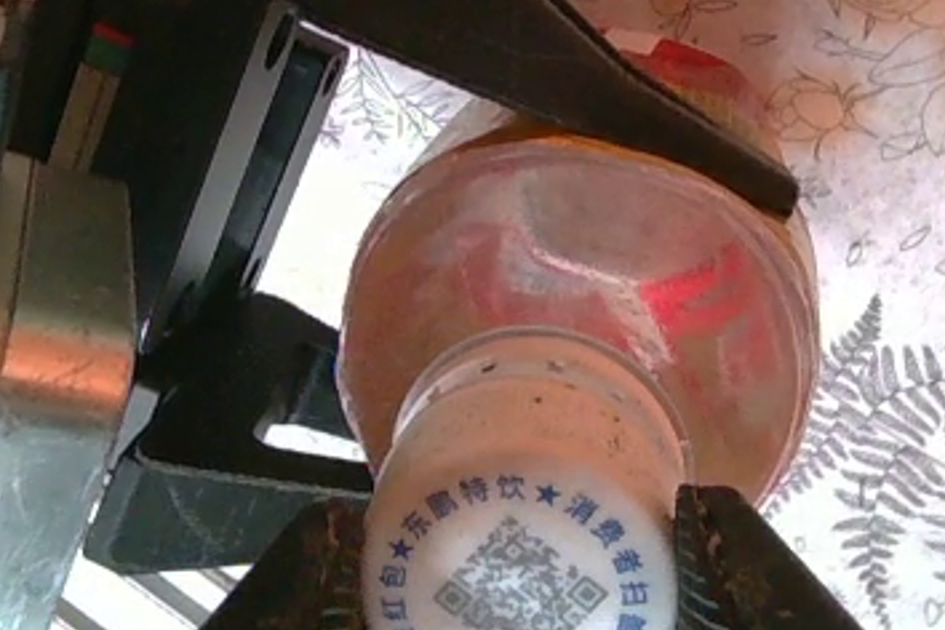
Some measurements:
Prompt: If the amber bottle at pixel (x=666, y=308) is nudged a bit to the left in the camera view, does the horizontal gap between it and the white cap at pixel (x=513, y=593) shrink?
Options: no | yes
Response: yes

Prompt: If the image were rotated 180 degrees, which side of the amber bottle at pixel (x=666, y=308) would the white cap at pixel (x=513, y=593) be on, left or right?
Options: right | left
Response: right

